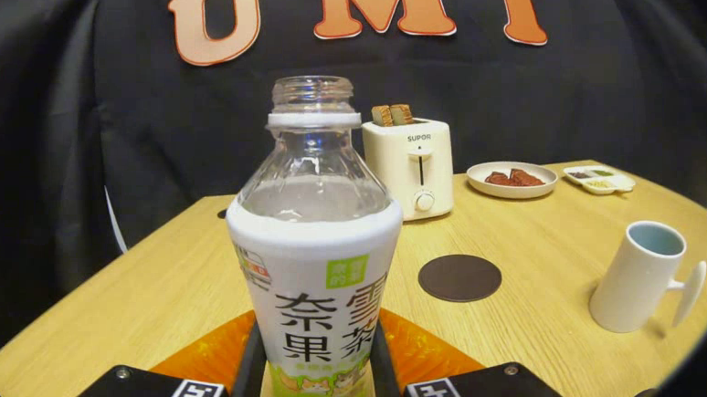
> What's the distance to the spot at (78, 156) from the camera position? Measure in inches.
22.0 in
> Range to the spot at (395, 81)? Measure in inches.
25.0 in
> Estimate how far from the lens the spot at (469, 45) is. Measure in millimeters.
603 mm
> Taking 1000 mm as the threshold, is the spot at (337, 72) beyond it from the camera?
no
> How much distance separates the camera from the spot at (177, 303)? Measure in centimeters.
27.8 cm
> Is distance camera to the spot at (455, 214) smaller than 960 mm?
yes
